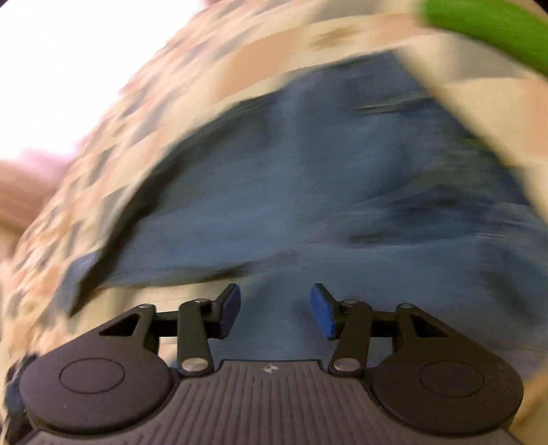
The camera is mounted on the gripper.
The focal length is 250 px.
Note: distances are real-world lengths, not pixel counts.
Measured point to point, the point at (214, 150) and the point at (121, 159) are 42 centimetres apart.
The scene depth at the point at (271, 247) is 25 centimetres.
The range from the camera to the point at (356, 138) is 24 centimetres.
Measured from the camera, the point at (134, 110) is 69 centimetres away.
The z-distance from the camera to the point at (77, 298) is 46 centimetres.
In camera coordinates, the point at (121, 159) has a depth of 59 centimetres.
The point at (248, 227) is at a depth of 28 centimetres.
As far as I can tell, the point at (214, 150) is 35 centimetres from the camera.
